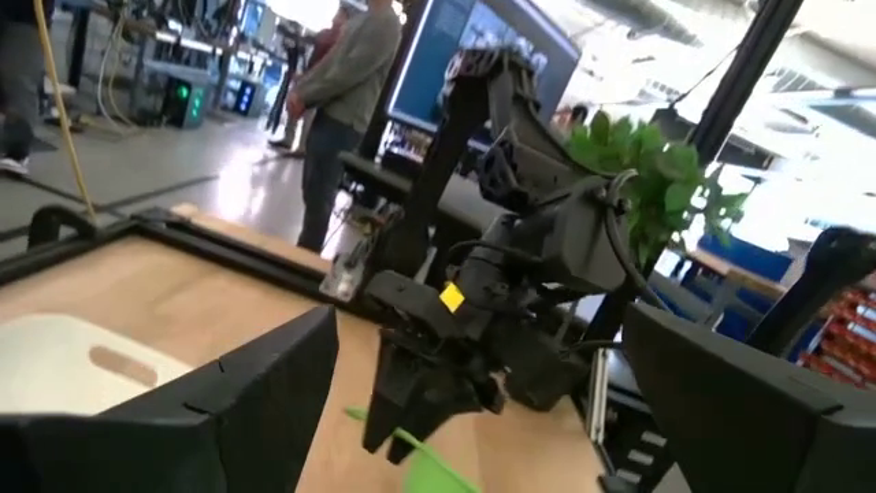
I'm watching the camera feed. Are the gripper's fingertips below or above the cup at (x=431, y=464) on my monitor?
above
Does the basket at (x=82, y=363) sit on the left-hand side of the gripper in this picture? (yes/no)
yes
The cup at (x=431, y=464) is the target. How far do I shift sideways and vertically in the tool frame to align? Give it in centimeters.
2.2 cm left / 31.6 cm down
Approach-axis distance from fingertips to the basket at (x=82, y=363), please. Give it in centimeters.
roughly 19.8 cm
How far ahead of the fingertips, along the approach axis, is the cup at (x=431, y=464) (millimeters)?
roughly 265 mm
